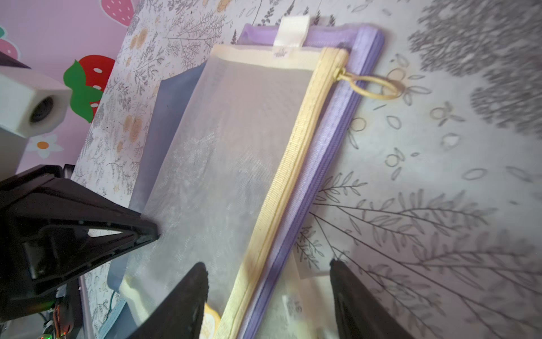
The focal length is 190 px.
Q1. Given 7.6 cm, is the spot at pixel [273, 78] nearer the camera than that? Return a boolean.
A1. False

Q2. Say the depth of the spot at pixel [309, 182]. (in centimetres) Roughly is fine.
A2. 11 cm

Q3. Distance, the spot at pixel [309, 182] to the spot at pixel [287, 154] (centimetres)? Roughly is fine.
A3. 2 cm

